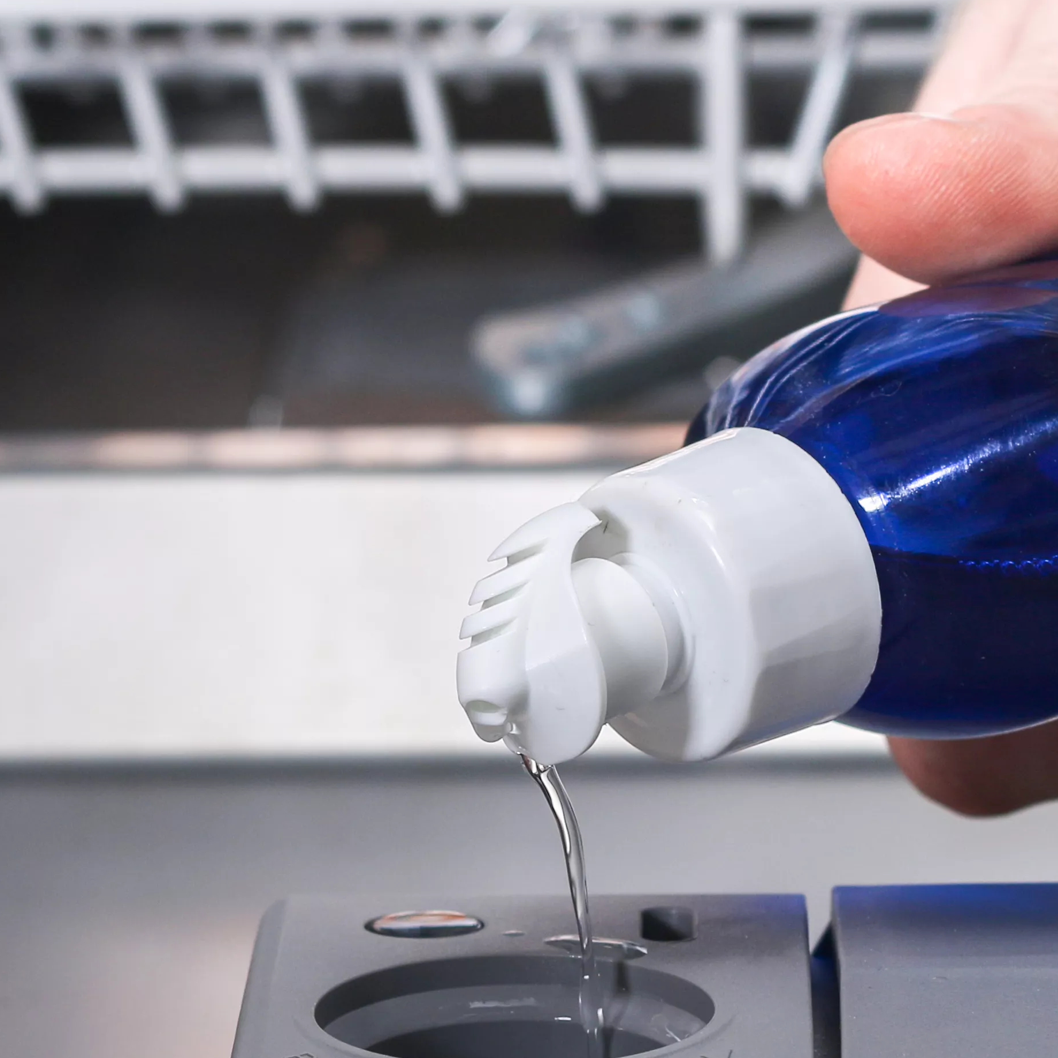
(1) closest to cam between the rinse aid cap seen at (675, 609) and pixel (379, 807)?
Solution: rinse aid cap seen at (675, 609)
(2) How far away does pixel (519, 696) sit from the point where this was shot? Give it in centimetres. Leave out the unit.
Solution: 35.3
(3) Which is closer: the round dispenser opening, pixel (198, 505)?
Solution: round dispenser opening
(4) Range to pixel (941, 149)? Give it in centimetres. Leave out the unit.
Solution: 42.5
